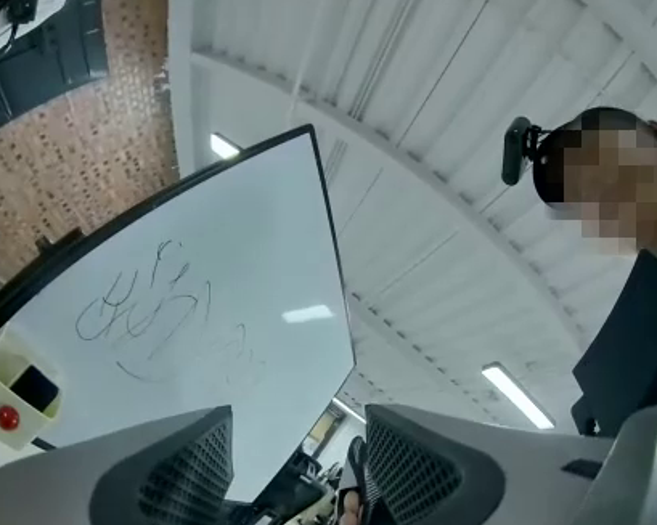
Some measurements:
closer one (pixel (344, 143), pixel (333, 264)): pixel (333, 264)
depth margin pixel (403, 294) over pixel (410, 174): 94 centimetres
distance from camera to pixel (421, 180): 157 centimetres
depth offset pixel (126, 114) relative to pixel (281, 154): 107 centimetres
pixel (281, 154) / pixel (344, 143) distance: 154 centimetres
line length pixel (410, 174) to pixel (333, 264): 109 centimetres
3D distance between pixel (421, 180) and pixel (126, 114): 258 centimetres
